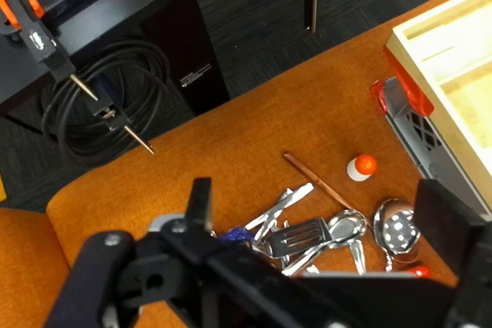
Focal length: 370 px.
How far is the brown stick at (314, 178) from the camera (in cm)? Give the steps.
Real size ≈ 12.5 cm
Edge pixels: (284, 152), (350, 209)
Size in the image = √((350 − 284)² + (209 − 152)²) = 87 px
Distance from the camera = focal length × real size / size in the image = 370 × 12.5 / 87 = 53.2 cm
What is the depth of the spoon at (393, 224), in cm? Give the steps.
Real size ≈ 7.7 cm
Edge pixels: (387, 200), (402, 254)
Size in the image = √((402 − 387)² + (254 − 200)²) = 56 px
Distance from the camera = focal length × real size / size in the image = 370 × 7.7 / 56 = 50.9 cm
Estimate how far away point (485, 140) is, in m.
0.43
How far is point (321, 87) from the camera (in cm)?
60.7
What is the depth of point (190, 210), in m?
0.13
